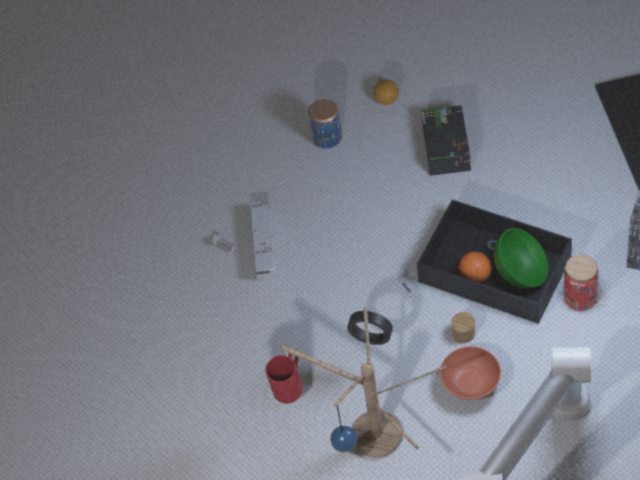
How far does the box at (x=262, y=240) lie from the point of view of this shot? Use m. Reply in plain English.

Seen from the camera, the box at (x=262, y=240) lies at a depth of 4.11 m.

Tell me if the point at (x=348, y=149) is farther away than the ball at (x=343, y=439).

yep

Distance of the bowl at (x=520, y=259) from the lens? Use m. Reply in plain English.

The picture puts the bowl at (x=520, y=259) at a depth of 4.03 m.

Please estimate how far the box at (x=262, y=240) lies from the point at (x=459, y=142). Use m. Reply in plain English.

The box at (x=262, y=240) and the point at (x=459, y=142) sit about 0.53 m from each other.

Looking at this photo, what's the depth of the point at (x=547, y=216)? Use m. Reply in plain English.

The z-distance from the camera to the point at (x=547, y=216) is 4.12 m.

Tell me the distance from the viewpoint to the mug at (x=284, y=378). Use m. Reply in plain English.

The mug at (x=284, y=378) lies at roughly 3.73 m from the camera.

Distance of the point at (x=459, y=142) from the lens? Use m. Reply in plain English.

The scene depth at the point at (x=459, y=142) is 4.19 m.

